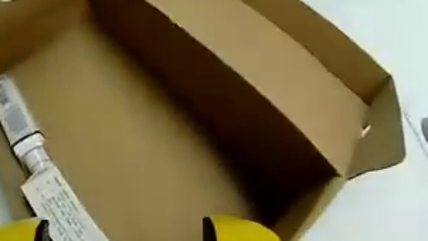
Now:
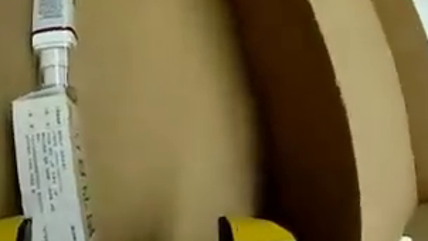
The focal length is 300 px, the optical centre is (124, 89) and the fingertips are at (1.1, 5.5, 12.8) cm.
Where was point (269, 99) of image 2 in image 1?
[215, 121]
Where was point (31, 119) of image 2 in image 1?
[40, 191]
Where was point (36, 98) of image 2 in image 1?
[36, 177]
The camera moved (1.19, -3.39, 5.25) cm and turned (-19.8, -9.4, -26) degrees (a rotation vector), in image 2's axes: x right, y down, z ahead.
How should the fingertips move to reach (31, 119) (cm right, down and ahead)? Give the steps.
Same point in image 1: (40, 191)
Lens distortion: significant, but it mostly cancels in the depth
Without the rotation = (40, 191) rotated by (19.8, 9.4, 26) degrees = (81, 53)
Disparity in y = 53 - 119 = -66 px
Pixels from centre = 53 - 89 = -36 px
Depth = (focal length × move down - pixels from centre × move ahead) / disparity = (300 × (-3.39) - (-36) × 5.25) / (-66) = (-1017 - (-189)) / (-66) = -828 / (-66) = 12.5 cm
Right of the camera ≈ -4.1 cm
Down from the camera ≈ 1.3 cm
Offset = (right, down, depth) - fingertips = (-4.1, 1.3, 12.5) - (1.1, 5.5, 12.8) = (-5.2, -4.2, -0.3) cm
Is that point where the fingertips would close? no
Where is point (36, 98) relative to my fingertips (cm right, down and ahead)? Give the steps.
Same point in image 1: (36, 177)
Lens distortion: small
Without the rotation = (36, 177) rotated by (19.8, 9.4, 26) degrees = (82, 39)
Disparity in y = 39 - 98 = -59 px
Pixels from centre = 39 - 89 = -50 px
Depth = (focal length × move down - pixels from centre × move ahead) / disparity = (300 × (-3.39) - (-50) × 5.25) / (-59) = (-1017 - (-262.5)) / (-59) = -754.5 / (-59) = 12.8 cm
Right of the camera = (x - centre x) × depth / focal length = (36 - 124) × 12.8 / 300 = -3.8 cm
Down from the camera = (y - centre y) × depth / focal length = (98 - 89) × 12.8 / 300 = 0.4 cm
Offset = (right, down, depth) - fingertips = (-3.8, 0.4, 12.8) - (1.1, 5.5, 12.8) = (-4.9, -5.1, 0.0) cm
Is that point where the fingertips would close? no
